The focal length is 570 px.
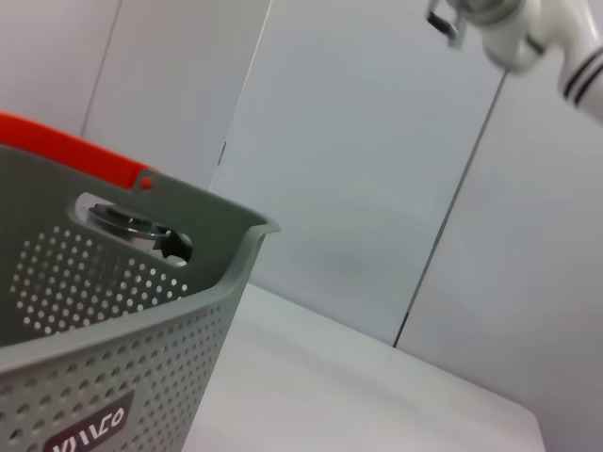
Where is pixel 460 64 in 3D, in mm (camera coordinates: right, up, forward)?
(246, 248, 867)

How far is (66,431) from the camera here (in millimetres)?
232

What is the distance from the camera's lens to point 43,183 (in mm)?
464

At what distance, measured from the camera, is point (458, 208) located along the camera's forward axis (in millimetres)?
881

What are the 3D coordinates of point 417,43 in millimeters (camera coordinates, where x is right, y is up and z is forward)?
(186, 285, 882)

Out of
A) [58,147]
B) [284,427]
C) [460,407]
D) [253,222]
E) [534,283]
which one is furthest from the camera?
[534,283]

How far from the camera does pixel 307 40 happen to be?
0.930 metres

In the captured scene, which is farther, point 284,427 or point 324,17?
point 324,17

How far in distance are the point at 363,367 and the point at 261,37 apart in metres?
0.560

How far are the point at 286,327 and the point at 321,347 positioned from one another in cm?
6.0

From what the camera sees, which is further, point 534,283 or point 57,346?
point 534,283

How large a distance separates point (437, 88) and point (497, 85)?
0.282 feet

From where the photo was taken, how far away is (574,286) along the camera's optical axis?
0.840 m

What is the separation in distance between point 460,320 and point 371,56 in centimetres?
43.3

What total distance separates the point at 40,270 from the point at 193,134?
512mm

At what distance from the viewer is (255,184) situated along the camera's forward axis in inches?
38.27

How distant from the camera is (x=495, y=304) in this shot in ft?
2.858

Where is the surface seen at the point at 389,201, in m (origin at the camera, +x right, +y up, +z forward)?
(0.148, 0.044, 0.909)

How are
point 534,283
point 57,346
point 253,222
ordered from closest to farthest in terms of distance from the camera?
point 57,346
point 253,222
point 534,283

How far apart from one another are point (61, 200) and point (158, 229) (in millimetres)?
144

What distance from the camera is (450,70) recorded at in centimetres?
87.2

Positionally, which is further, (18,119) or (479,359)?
(479,359)

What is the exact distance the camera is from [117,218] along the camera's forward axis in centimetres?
58.0
